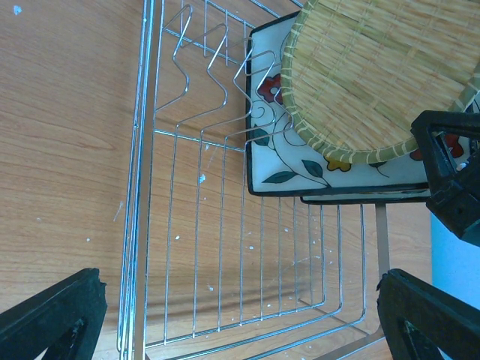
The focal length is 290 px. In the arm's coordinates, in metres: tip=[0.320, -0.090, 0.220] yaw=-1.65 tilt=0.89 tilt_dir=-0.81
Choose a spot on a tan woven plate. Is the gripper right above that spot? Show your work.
Tan woven plate: at (367, 64)
Spot straight below the gripper: (128, 264)
Gap right in the image ≈ 0.193 m
Gap up in the image ≈ 0.179 m
Image right, in the arm's axes = (cos(yaw), sin(yaw)) = (cos(-1.65), sin(-1.65)) = (-0.079, -0.997)
Image up, in the arm's axes = (-sin(yaw), cos(yaw)) = (0.997, -0.079)
Move = gap right * image right + gap up * image up = 0.193 * (-0.079, -0.997) + 0.179 * (0.997, -0.079) = (0.163, -0.207) m
New position = tip + move = (0.320, -0.090) + (0.163, -0.207) = (0.483, -0.297) m
Length of the move = sqrt(0.163^2 + (-0.207)^2) = 0.263 m
Lined up (within 0.02 m)? 0.263 >= 0.02, so no
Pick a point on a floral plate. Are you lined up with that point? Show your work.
Floral plate: at (283, 168)
Spot straight below the gripper: (128, 264)
Gap right in the image ≈ 0.175 m
Gap up in the image ≈ 0.090 m
Image right, in the arm's axes = (cos(yaw), sin(yaw)) = (cos(-1.65), sin(-1.65)) = (-0.079, -0.997)
Image up, in the arm's axes = (-sin(yaw), cos(yaw)) = (0.997, -0.079)
Move = gap right * image right + gap up * image up = 0.175 * (-0.079, -0.997) + 0.090 * (0.997, -0.079) = (0.076, -0.182) m
New position = tip + move = (0.320, -0.090) + (0.076, -0.182) = (0.396, -0.272) m
Length of the move = sqrt(0.076^2 + (-0.182)^2) = 0.197 m
Lined up (within 0.02 m)? 0.197 >= 0.02, so no
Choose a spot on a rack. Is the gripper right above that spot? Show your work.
Rack: at (222, 260)
Spot straight below the gripper: (128, 264)
Gap right in the image ≈ 0.143 m
Gap up in the image ≈ -0.012 m
Image right, in the arm's axes = (cos(yaw), sin(yaw)) = (cos(-1.65), sin(-1.65)) = (-0.079, -0.997)
Image up, in the arm's axes = (-sin(yaw), cos(yaw)) = (0.997, -0.079)
Move = gap right * image right + gap up * image up = 0.143 * (-0.079, -0.997) + (-0.012) * (0.997, -0.079) = (-0.023, -0.142) m
New position = tip + move = (0.320, -0.090) + (-0.023, -0.142) = (0.297, -0.232) m
Length of the move = sqrt((-0.023)^2 + (-0.142)^2) = 0.144 m
Lined up (within 0.02 m)? 0.144 >= 0.02, so no
